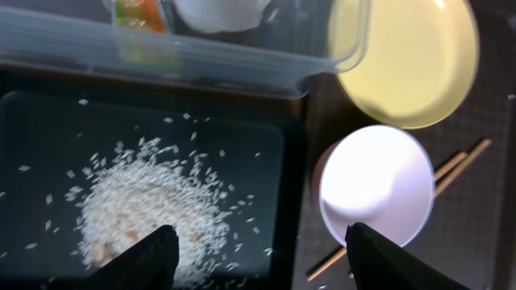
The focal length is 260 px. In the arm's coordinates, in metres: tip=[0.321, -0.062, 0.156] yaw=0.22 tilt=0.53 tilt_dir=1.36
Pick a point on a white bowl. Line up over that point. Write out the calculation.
White bowl: at (373, 173)
Where the gripper would land: (218, 183)
Error right in the image ≈ 0.166 m
Error up in the image ≈ 0.009 m
Image right, in the arm's axes = (cos(yaw), sin(yaw)) = (cos(0.22), sin(0.22)) = (0.976, 0.218)
Image up, in the arm's axes = (-sin(yaw), cos(yaw)) = (-0.218, 0.976)
Move = error right × image right + error up × image up = 0.166 × (0.976, 0.218) + 0.009 × (-0.218, 0.976) = (0.160, 0.045) m
New position = tip + move = (0.321, -0.062) + (0.160, 0.045) = (0.481, -0.017) m
Distance to move = √(0.160² + 0.045²) = 0.166 m
Lined up to begin with (within 0.02 m)? 0.166 ≥ 0.02, so no
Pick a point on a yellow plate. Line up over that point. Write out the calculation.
Yellow plate: at (407, 84)
Where the gripper would land: (218, 183)
Error right in the image ≈ 0.212 m
Error up in the image ≈ 0.109 m
Image right, in the arm's axes = (cos(yaw), sin(yaw)) = (cos(0.22), sin(0.22)) = (0.976, 0.218)
Image up, in the arm's axes = (-sin(yaw), cos(yaw)) = (-0.218, 0.976)
Move = error right × image right + error up × image up = 0.212 × (0.976, 0.218) + 0.109 × (-0.218, 0.976) = (0.183, 0.153) m
New position = tip + move = (0.321, -0.062) + (0.183, 0.153) = (0.504, 0.091) m
Distance to move = √(0.183² + 0.153²) = 0.239 m
Lined up to begin with (within 0.02 m)? 0.239 ≥ 0.02, so no
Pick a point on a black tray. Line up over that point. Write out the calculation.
Black tray: at (43, 117)
Where the gripper would land: (218, 183)
Error right in the image ≈ -0.148 m
Error up in the image ≈ 0.058 m
Image right, in the arm's axes = (cos(yaw), sin(yaw)) = (cos(0.22), sin(0.22)) = (0.976, 0.218)
Image up, in the arm's axes = (-sin(yaw), cos(yaw)) = (-0.218, 0.976)
Move = error right × image right + error up × image up = -0.148 × (0.976, 0.218) + 0.058 × (-0.218, 0.976) = (-0.157, 0.024) m
New position = tip + move = (0.321, -0.062) + (-0.157, 0.024) = (0.164, -0.038) m
Distance to move = √((-0.157)² + 0.024²) = 0.159 m
Lined up to begin with (within 0.02 m)? 0.159 ≥ 0.02, so no
